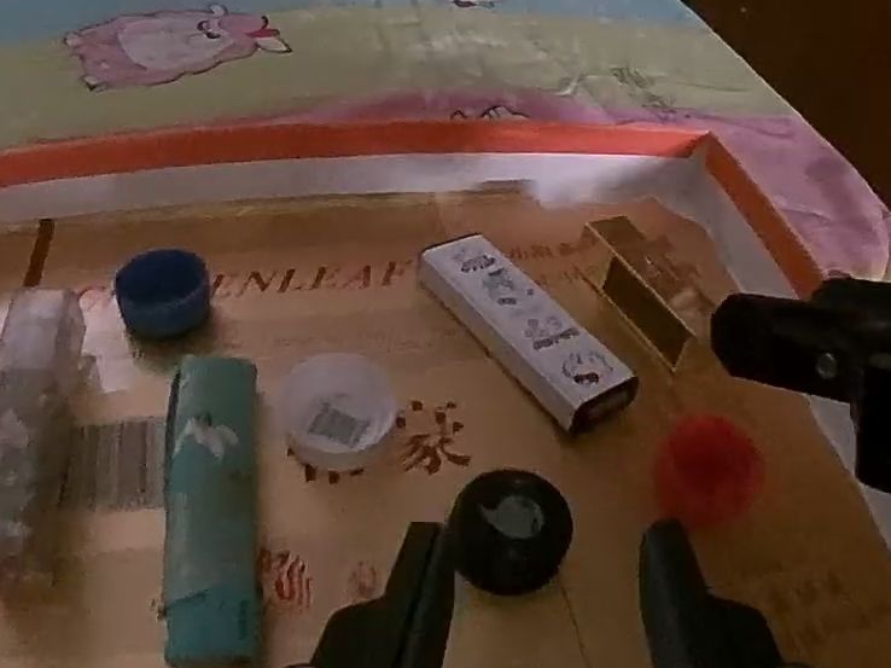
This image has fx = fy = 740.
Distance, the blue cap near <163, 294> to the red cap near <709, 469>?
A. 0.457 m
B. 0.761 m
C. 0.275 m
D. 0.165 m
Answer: D
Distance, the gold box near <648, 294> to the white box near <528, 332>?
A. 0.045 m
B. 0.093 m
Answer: A
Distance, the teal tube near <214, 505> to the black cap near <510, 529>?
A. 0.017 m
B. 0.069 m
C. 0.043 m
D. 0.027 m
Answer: B
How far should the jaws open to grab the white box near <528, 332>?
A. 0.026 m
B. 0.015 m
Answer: A
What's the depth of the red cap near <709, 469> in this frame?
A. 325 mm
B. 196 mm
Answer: B
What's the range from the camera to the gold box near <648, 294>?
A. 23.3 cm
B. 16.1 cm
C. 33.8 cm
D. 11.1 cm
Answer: A
